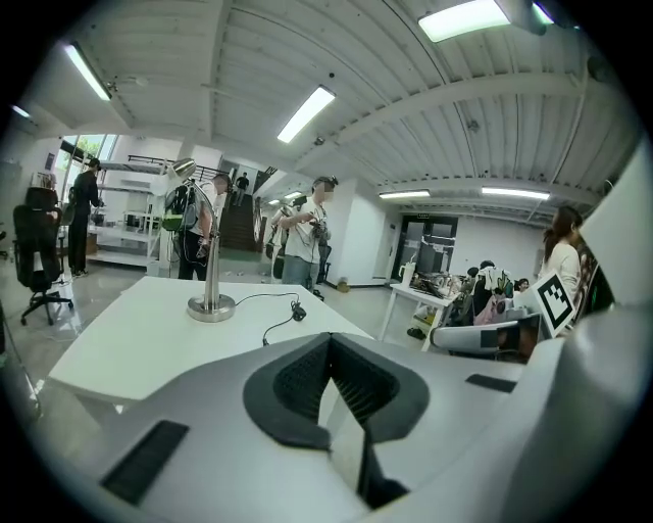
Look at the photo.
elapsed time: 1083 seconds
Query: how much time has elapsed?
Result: 1083 seconds
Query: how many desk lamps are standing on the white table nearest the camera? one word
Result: one
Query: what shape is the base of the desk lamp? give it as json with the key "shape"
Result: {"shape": "round"}
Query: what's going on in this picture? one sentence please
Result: a wide fisheye view of a bright indoor workspace with a metal desk lamp on a white table, a gripper in the foreground, and several people standing or sitting around the room.
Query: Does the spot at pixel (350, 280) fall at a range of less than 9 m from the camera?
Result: yes
